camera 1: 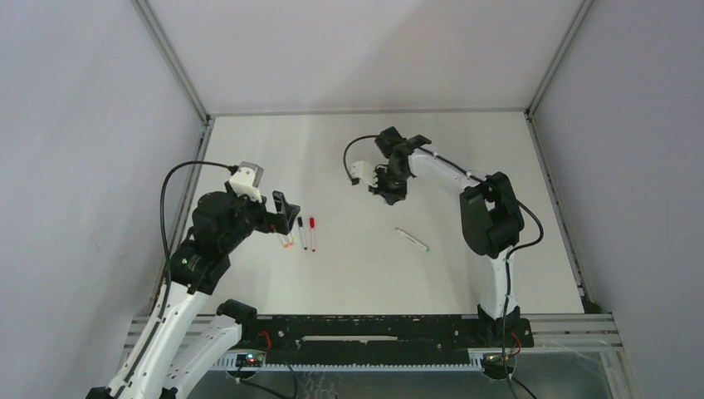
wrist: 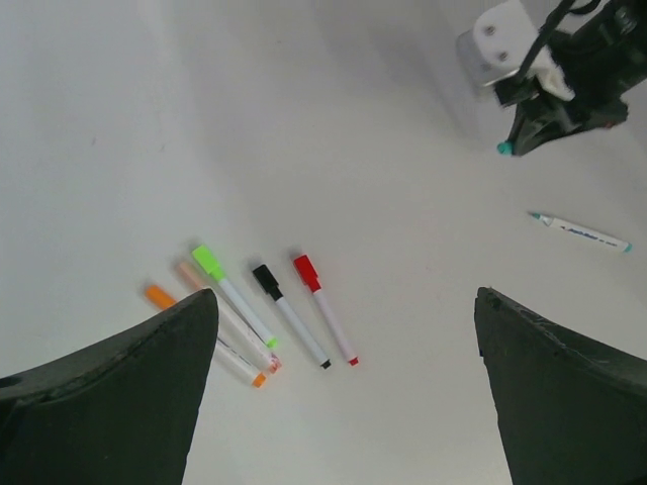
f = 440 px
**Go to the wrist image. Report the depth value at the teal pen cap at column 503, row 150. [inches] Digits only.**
15.9

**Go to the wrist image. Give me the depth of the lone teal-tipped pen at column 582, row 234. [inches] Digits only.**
17.5

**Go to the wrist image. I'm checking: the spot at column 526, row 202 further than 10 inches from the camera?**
yes

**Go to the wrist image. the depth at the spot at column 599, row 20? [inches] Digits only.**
10.9

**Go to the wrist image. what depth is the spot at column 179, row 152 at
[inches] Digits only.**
16.5

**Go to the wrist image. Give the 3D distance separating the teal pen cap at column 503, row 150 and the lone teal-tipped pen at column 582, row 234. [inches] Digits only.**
5.4

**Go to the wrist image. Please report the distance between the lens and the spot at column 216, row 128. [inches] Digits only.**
17.1

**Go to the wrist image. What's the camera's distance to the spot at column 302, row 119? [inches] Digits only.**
17.7

